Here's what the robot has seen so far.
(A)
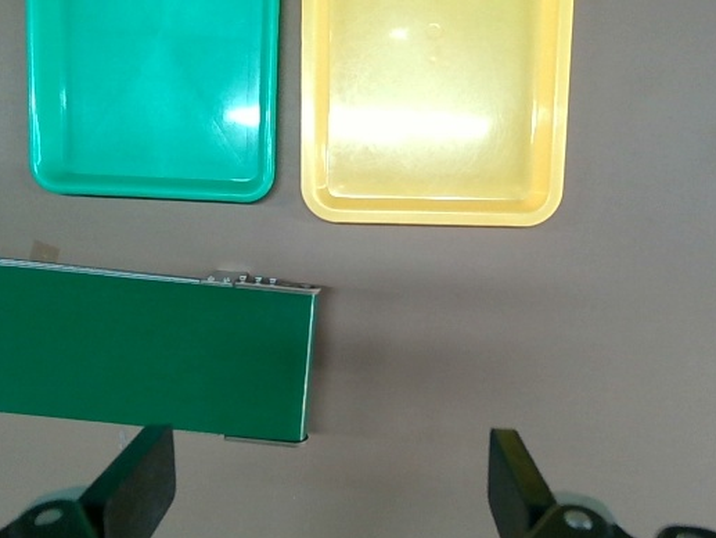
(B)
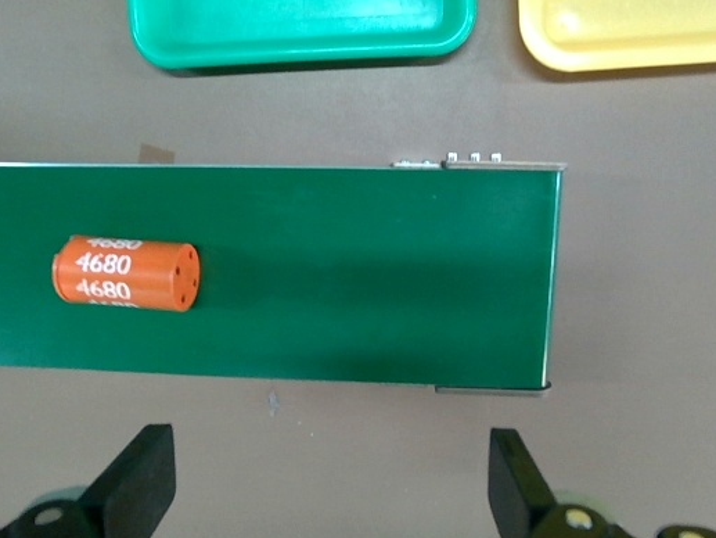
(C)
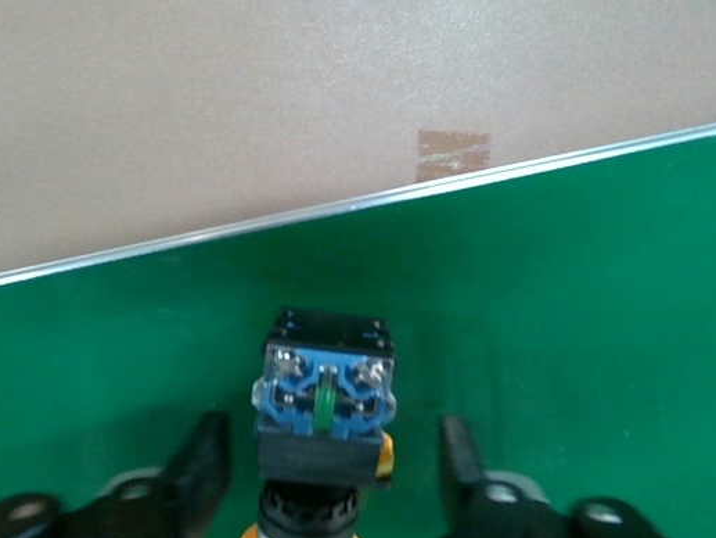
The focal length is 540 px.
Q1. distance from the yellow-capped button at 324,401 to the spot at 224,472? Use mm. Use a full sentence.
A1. The yellow-capped button at 324,401 and the spot at 224,472 are 64 millimetres apart.

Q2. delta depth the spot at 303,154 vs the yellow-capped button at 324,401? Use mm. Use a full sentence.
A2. Relative to the yellow-capped button at 324,401, the spot at 303,154 is further back by 105 millimetres.

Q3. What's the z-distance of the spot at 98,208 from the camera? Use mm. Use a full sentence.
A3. The image puts the spot at 98,208 at a depth of 229 millimetres.

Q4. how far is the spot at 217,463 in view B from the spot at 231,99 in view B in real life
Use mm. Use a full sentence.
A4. Going straight from the spot at 231,99 in view B to the spot at 217,463 in view B covers 317 millimetres.

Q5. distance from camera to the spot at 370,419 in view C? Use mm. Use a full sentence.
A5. The spot at 370,419 in view C lies at roughly 118 millimetres from the camera.

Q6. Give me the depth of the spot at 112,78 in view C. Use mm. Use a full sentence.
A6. Looking through the camera, the spot at 112,78 in view C is about 216 millimetres away.

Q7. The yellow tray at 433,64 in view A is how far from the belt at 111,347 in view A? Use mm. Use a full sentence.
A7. The 3D distance between the belt at 111,347 in view A and the yellow tray at 433,64 in view A comes to 431 millimetres.

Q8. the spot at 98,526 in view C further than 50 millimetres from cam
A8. yes

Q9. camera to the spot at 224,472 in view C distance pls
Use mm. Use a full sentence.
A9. Measured from the camera, the spot at 224,472 in view C is 161 millimetres away.

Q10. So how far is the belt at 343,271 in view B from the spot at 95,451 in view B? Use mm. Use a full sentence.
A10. The straight-line distance between the belt at 343,271 in view B and the spot at 95,451 in view B is 311 millimetres.

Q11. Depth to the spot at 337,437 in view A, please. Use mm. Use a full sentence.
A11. Along the camera's viewing axis, the spot at 337,437 in view A is 615 millimetres out.

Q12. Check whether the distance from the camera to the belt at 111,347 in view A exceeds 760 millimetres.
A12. no

